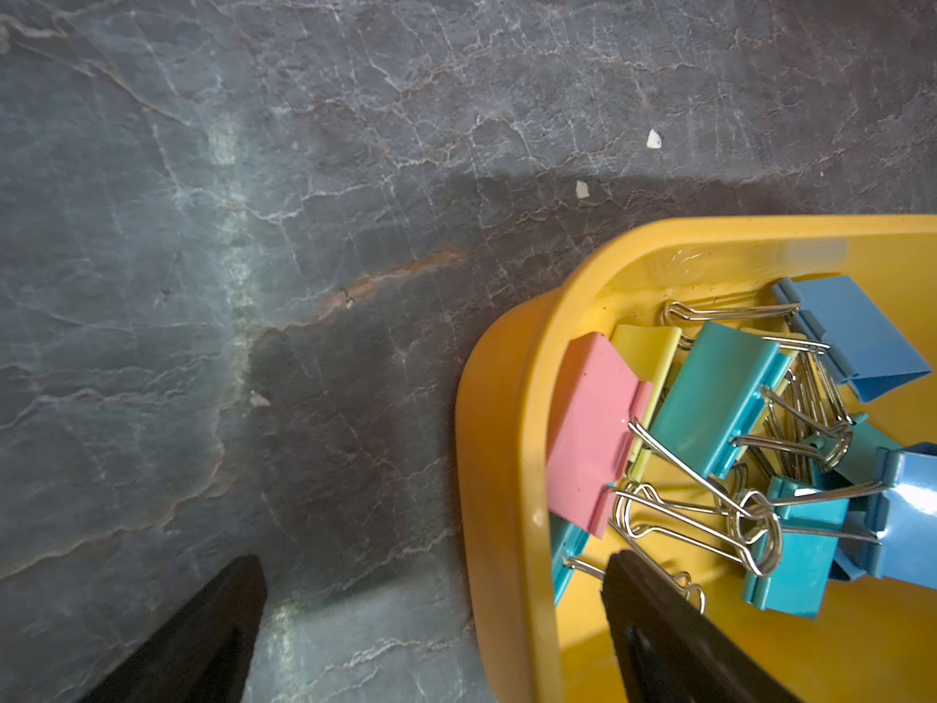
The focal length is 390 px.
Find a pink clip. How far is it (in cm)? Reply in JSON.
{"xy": [600, 393], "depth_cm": 12.4}
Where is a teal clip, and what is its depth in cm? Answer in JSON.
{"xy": [714, 406], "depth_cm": 14.1}
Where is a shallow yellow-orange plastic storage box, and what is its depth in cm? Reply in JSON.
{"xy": [897, 640], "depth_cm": 16.5}
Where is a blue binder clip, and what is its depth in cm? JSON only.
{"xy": [878, 362], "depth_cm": 15.8}
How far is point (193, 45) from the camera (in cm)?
11.9
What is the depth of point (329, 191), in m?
0.132
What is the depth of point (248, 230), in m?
0.123
